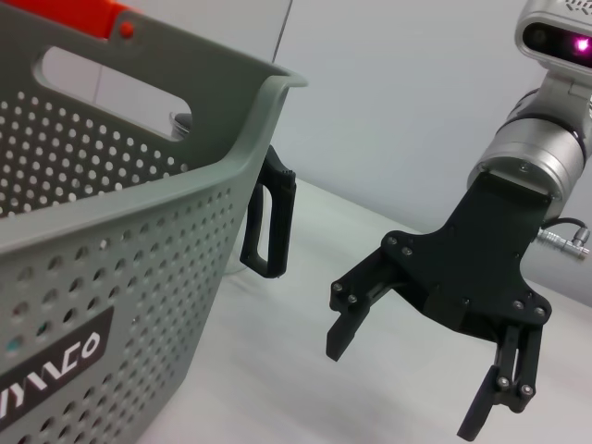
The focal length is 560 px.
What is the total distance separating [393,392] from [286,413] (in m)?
0.102

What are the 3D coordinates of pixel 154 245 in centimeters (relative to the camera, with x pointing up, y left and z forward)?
(-0.7, 4.8, 19.9)

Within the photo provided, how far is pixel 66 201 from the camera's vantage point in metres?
0.373

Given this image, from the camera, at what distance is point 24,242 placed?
0.123 m

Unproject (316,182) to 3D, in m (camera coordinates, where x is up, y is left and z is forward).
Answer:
(0.070, -0.043, 0.911)

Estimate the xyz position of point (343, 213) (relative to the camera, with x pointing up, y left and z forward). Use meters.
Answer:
(0.018, -0.077, 0.806)

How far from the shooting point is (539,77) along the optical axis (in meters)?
0.767

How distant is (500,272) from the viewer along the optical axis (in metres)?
0.315

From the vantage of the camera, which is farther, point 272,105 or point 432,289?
point 432,289

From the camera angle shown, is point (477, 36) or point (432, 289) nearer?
point (432, 289)

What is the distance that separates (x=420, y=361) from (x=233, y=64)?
0.294 m

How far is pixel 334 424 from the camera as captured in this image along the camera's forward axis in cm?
35.7

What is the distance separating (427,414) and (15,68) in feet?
1.179

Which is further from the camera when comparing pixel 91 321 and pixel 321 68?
pixel 321 68

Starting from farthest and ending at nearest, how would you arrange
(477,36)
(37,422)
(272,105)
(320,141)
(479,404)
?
(320,141)
(477,36)
(479,404)
(272,105)
(37,422)

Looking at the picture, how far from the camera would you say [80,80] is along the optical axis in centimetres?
74.7

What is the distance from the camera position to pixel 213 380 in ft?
1.171

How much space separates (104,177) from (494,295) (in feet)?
0.804

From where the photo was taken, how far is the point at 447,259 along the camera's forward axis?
12.73 inches

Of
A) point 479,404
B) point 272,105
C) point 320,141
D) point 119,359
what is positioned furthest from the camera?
point 320,141

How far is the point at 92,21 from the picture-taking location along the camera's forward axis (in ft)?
1.118

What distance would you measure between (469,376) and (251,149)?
1.089 feet
